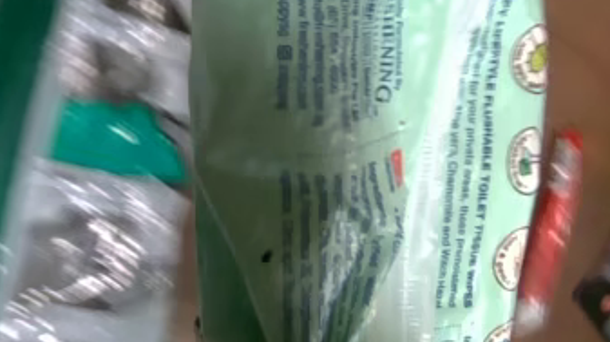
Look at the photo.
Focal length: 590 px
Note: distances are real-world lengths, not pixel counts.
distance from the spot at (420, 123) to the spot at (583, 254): 17.0 inches
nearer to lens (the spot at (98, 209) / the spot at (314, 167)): the spot at (314, 167)
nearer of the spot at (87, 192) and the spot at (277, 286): the spot at (277, 286)
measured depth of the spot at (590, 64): 14.7 inches
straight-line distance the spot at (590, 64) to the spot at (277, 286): 13.9 inches
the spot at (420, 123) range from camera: 3.9 inches
